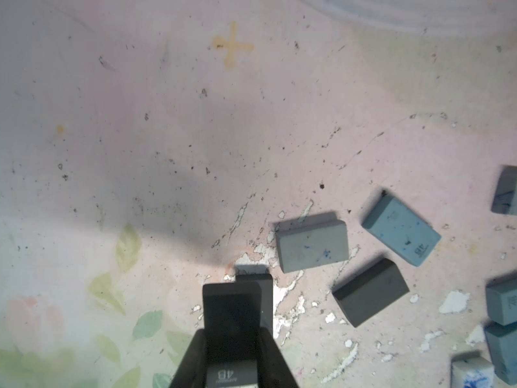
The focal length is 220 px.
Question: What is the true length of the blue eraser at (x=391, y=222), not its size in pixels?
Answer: About 4.6 cm, I think.

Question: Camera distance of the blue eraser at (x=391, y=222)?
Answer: Close to 13.9 cm.

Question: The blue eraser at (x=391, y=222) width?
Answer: 2.6 cm

